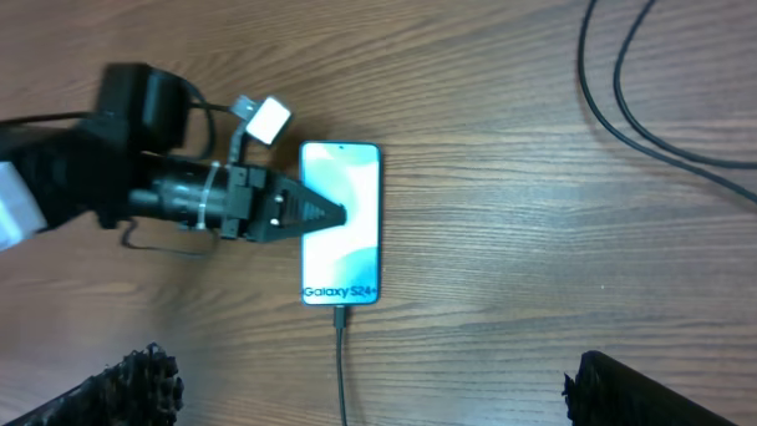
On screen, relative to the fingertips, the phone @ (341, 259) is higher.
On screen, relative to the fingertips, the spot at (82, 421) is lower.
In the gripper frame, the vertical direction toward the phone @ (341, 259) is down.
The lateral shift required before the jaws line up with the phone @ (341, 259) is 4 cm to the left.
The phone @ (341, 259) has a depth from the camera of 40 cm.
